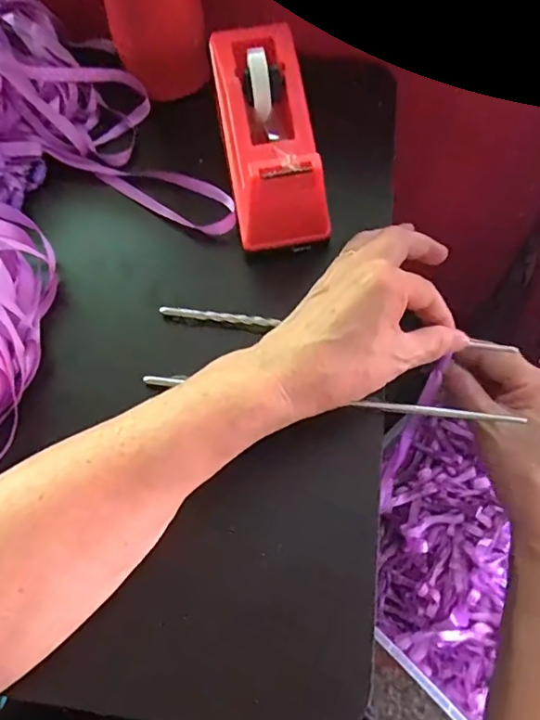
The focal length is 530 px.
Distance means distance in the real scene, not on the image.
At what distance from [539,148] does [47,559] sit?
1.912 ft

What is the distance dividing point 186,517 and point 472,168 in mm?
496

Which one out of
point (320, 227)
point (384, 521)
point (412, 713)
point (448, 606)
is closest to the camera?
point (320, 227)

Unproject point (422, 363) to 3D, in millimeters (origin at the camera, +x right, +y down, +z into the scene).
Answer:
(87, 2, 302)

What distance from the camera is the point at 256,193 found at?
32.0cm

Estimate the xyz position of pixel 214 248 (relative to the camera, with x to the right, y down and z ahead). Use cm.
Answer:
(-4.2, -8.4, 39.9)

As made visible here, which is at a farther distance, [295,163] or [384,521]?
[384,521]

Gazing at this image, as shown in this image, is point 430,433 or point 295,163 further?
point 430,433

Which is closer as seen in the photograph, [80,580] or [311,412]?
[80,580]

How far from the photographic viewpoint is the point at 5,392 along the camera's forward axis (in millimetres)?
306

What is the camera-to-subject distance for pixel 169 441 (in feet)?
0.806

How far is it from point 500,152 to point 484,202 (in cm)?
5.3

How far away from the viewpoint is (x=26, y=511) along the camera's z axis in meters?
0.229

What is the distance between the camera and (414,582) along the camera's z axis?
0.602 m

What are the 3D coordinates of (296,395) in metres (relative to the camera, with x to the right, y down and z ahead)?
(0.013, 0.018, 0.266)

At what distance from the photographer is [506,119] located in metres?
0.552

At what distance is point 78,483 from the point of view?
0.778 ft

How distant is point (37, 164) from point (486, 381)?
1.190ft

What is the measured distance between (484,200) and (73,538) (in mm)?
549

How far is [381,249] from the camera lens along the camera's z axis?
307 millimetres

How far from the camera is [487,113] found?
553 mm

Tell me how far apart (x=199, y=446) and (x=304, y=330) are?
0.265ft

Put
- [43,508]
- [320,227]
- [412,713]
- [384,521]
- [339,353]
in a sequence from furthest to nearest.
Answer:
1. [412,713]
2. [384,521]
3. [320,227]
4. [339,353]
5. [43,508]
